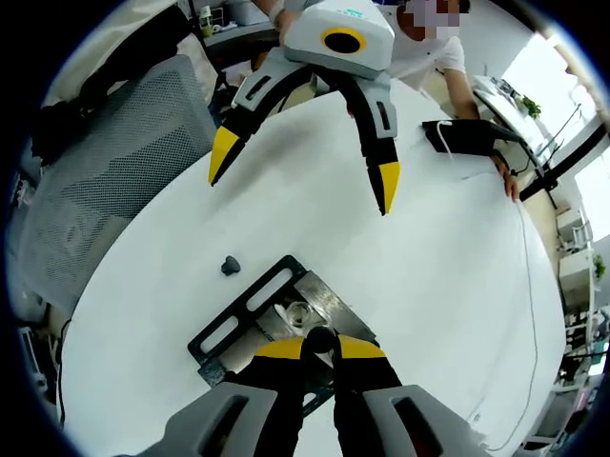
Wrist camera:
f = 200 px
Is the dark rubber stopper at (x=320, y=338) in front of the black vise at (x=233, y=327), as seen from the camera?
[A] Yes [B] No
A
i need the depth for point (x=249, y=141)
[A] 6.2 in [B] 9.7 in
B
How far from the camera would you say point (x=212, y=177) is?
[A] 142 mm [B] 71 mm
A
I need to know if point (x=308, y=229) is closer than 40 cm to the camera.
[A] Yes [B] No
A
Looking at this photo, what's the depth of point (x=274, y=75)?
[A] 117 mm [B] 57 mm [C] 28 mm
A
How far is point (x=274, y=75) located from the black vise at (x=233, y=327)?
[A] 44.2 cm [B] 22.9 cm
B
